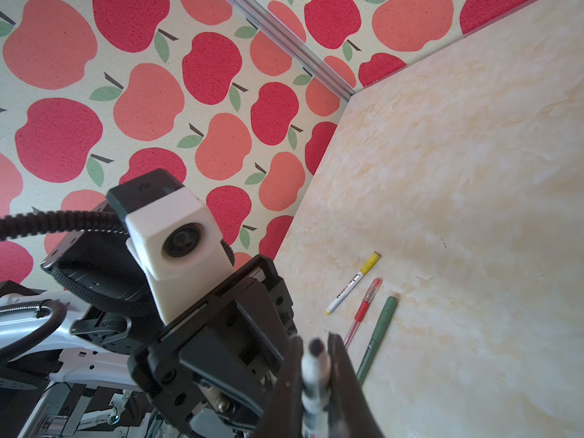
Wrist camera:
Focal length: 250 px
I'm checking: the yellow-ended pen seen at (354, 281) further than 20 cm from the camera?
Yes

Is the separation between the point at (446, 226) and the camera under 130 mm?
No

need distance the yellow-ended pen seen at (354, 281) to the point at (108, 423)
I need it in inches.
51.5

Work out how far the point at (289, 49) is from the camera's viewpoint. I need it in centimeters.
74.3

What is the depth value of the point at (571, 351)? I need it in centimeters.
17.1

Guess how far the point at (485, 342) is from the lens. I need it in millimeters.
222

